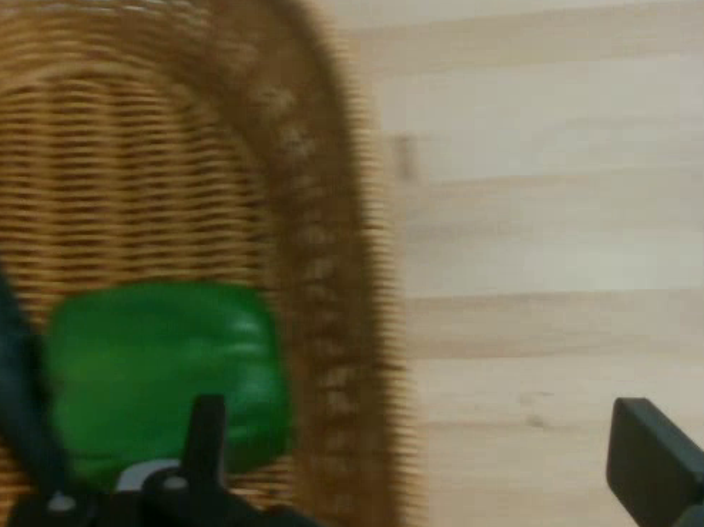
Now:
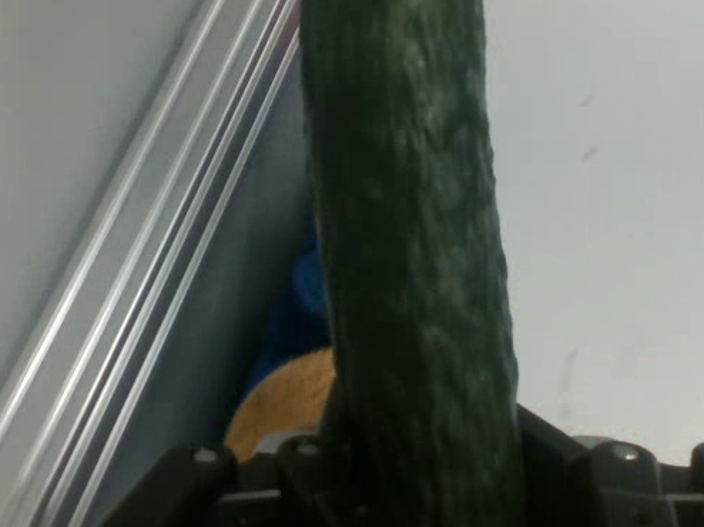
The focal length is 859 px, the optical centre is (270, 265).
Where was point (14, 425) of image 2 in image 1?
out of view
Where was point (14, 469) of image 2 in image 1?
out of view
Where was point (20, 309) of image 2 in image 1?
out of view
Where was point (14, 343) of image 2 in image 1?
out of view
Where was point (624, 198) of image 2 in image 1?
out of view
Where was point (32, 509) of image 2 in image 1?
out of view
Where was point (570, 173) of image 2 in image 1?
out of view
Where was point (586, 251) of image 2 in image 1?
out of view
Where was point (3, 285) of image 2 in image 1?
out of view
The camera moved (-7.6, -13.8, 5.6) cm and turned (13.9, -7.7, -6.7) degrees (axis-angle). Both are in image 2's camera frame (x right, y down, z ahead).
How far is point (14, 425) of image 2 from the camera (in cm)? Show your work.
Match in image 1: out of view, so can't triangulate
Depth by eye ~ 46.5 cm
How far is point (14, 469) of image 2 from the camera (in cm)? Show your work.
Match in image 1: out of view, so can't triangulate
Depth by eye ~ 45.3 cm
